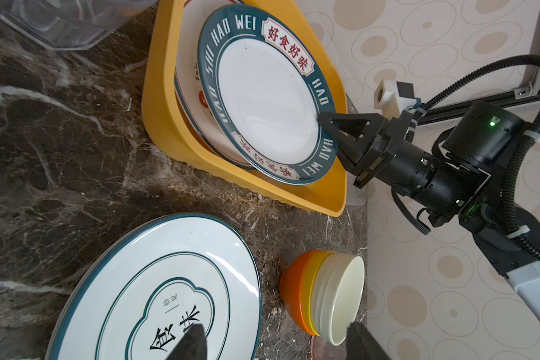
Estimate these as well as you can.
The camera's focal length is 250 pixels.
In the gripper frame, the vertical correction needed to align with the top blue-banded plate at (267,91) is 0.06 m up.
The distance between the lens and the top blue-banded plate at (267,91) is 0.31 m.
